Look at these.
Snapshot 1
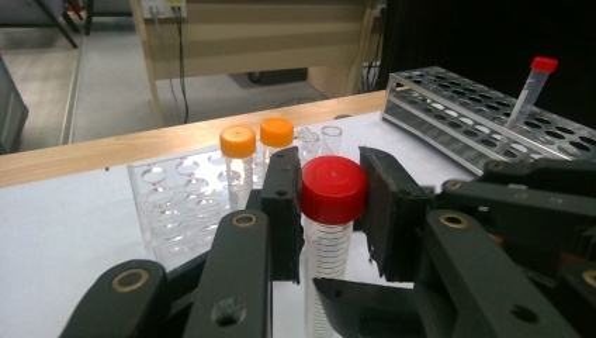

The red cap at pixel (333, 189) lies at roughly 3.7 in from the camera.
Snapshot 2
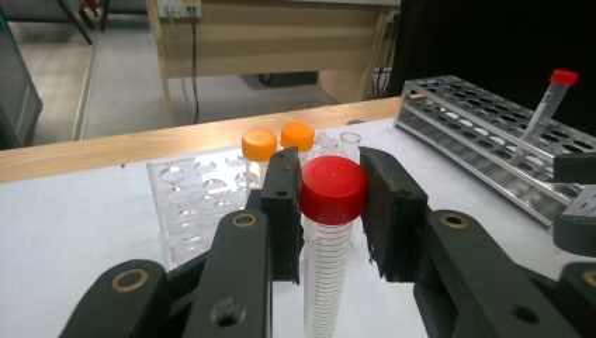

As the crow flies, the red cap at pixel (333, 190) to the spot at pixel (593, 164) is 10.1 in.
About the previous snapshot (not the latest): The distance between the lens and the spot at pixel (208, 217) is 7.6 in.
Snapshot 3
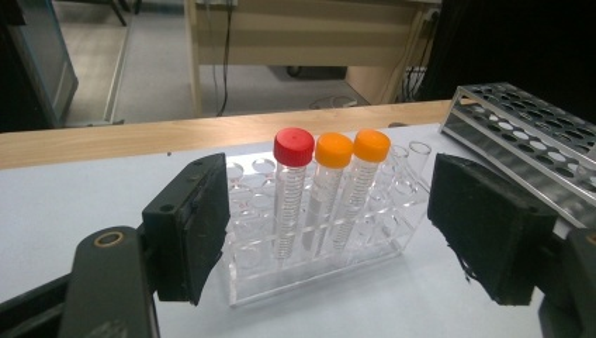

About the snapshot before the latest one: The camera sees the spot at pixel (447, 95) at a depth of 16.0 in.
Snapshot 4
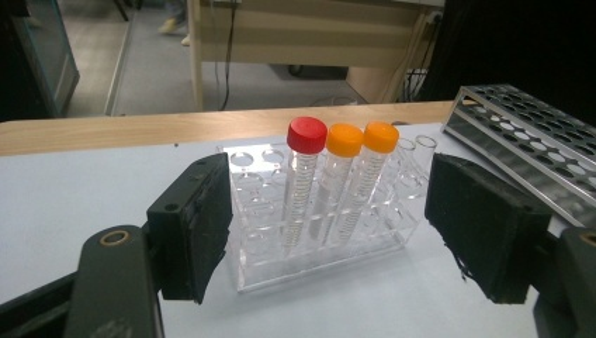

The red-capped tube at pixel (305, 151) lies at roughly 6.4 in from the camera.
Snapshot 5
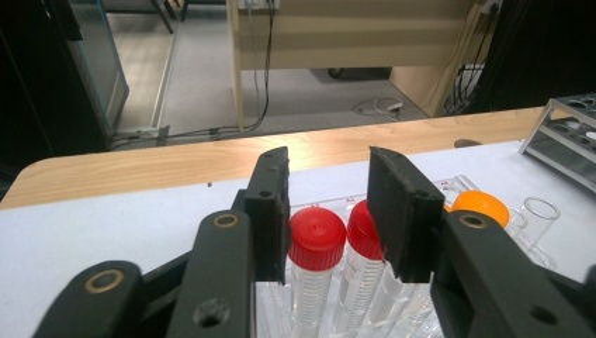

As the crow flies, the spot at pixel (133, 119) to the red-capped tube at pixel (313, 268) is 71.7 in.
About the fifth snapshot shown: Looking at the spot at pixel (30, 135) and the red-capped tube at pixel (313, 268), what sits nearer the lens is the red-capped tube at pixel (313, 268).
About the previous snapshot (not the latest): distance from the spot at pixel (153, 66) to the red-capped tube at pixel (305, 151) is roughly 88.7 in
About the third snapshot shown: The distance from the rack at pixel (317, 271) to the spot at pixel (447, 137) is 12.5 in.
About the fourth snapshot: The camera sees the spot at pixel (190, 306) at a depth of 8.1 in.
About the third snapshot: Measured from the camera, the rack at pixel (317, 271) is 9.4 in away.
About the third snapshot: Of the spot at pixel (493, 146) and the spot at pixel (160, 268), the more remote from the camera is the spot at pixel (493, 146).
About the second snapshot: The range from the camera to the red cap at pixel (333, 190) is 3.7 in.
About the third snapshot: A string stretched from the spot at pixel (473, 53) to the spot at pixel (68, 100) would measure 73.1 in.
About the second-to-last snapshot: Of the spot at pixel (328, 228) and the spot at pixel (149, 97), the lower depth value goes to the spot at pixel (328, 228).
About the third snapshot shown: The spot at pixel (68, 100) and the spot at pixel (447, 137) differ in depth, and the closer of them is the spot at pixel (447, 137).
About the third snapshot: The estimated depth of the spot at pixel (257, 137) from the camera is 16.5 in.
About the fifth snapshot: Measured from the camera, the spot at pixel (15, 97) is 36.0 in away.
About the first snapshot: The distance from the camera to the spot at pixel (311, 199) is 3.7 in.
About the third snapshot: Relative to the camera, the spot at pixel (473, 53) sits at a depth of 50.3 in.
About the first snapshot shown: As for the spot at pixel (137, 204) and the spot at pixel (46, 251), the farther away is the spot at pixel (46, 251).
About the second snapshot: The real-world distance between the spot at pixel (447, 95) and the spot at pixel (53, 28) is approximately 149.9 in.
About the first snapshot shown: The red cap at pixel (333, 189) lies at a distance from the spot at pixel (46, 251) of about 10.5 in.
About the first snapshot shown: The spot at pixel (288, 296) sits 9.0 in from the camera.
